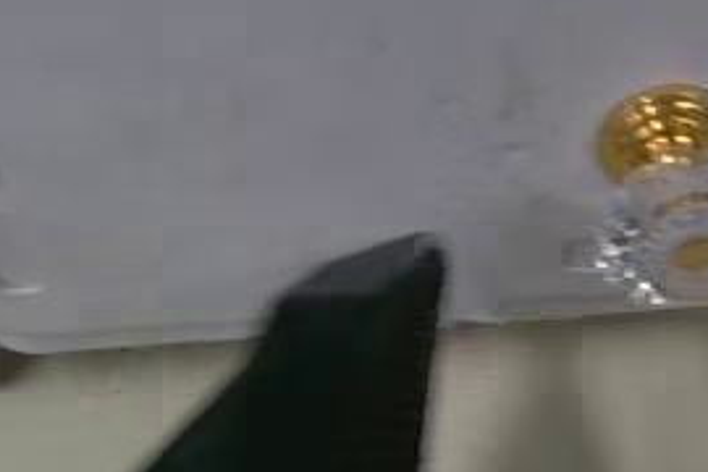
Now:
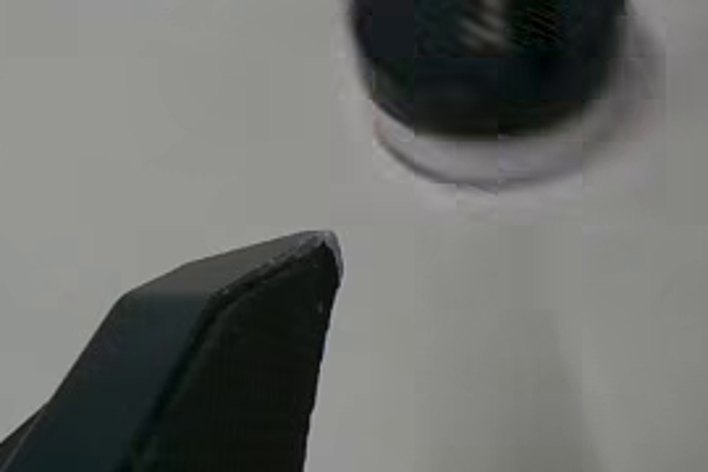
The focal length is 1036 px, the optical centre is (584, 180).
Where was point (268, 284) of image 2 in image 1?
on the gripper
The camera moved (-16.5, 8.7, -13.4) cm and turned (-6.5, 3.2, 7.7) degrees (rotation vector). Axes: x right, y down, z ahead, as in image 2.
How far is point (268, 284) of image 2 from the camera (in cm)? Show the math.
In image 1: it moves with the camera, so can't triangulate
Depth ≈ 8.2 cm
